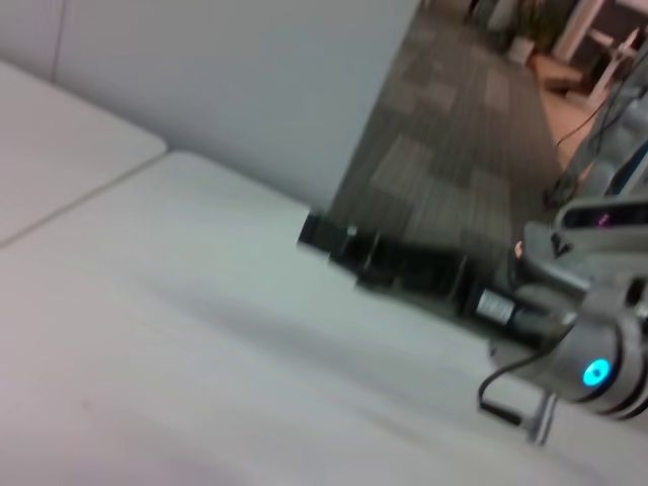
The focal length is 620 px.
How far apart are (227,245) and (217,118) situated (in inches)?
8.67

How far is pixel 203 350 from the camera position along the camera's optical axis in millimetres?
433

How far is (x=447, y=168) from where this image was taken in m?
2.687

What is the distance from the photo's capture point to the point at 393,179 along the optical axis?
2.380 meters

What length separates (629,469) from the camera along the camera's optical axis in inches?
18.76

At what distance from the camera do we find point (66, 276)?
1.476 feet

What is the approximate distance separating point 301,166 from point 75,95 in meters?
0.268

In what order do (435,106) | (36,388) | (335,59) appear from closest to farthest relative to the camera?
(36,388), (335,59), (435,106)

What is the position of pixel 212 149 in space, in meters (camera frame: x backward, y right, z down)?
(-0.733, -0.125, -0.115)

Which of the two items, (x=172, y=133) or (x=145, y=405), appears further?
(x=172, y=133)

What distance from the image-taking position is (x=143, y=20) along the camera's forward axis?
2.225 feet

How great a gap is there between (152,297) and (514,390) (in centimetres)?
30.2

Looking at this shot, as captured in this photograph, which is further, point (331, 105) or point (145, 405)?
point (331, 105)

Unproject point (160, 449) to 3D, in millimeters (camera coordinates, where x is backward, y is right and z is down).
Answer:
(-356, -90, 117)

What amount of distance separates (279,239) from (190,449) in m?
0.263

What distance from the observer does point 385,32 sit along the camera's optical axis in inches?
25.17

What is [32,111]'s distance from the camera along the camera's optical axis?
25.16 inches

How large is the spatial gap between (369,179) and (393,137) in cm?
56.4

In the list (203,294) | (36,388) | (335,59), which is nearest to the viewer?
(36,388)

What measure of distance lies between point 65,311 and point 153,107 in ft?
1.194

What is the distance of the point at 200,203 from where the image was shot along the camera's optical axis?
59.8cm

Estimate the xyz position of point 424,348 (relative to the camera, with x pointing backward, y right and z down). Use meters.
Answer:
(-0.520, 0.091, 0.087)

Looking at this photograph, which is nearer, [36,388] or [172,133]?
[36,388]
